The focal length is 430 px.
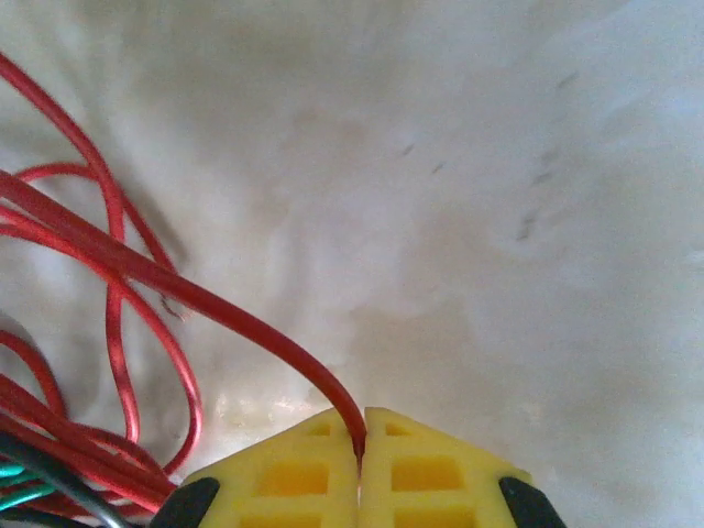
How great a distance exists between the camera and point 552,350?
0.106m

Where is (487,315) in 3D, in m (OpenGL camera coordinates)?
(0.033, -0.011, -0.107)

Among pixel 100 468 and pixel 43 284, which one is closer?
pixel 100 468

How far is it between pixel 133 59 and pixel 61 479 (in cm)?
9.8

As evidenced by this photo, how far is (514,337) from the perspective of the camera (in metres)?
0.107

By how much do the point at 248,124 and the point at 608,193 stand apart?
8.7 centimetres

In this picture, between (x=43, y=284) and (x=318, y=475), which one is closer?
(x=318, y=475)

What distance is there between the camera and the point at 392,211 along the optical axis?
105 mm

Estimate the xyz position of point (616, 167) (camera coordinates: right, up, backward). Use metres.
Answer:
(0.060, 0.023, -0.097)

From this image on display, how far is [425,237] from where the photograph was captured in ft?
0.345

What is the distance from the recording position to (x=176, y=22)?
0.338 feet

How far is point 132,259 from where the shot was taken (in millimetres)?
63

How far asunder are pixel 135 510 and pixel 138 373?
0.035 m

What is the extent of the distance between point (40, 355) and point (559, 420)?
144mm

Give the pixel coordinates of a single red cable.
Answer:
[166,284]

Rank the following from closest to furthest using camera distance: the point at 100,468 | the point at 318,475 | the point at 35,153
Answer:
1. the point at 318,475
2. the point at 100,468
3. the point at 35,153

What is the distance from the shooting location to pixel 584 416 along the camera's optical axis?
108 millimetres

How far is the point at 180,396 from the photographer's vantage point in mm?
121
